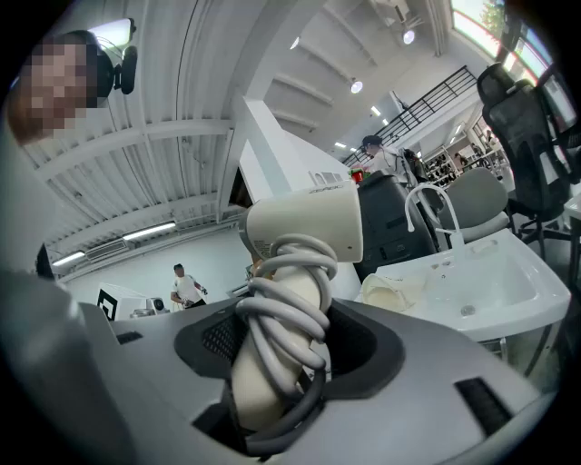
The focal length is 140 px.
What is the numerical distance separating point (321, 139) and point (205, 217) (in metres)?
5.517

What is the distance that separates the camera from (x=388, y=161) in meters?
1.107

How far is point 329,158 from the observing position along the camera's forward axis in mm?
3404

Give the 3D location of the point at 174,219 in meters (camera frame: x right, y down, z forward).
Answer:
(-2.536, -0.245, 2.509)

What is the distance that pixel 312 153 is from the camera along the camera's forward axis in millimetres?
3012

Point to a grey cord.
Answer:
(289,304)

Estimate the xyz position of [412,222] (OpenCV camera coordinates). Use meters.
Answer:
(0.731, -0.044, 0.655)

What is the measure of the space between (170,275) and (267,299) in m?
4.458

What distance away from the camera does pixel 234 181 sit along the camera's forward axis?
252.5 centimetres

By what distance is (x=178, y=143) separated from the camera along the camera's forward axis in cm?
137.3

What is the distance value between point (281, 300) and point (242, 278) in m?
4.159

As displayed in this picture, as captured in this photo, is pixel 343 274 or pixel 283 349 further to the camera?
pixel 343 274

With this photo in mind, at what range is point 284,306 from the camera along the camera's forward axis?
69 millimetres

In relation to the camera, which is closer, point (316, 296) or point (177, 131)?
point (316, 296)

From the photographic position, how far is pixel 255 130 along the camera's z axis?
3.337 feet

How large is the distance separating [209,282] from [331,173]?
4.127 meters

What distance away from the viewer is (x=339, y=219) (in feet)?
0.308

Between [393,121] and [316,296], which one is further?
[393,121]
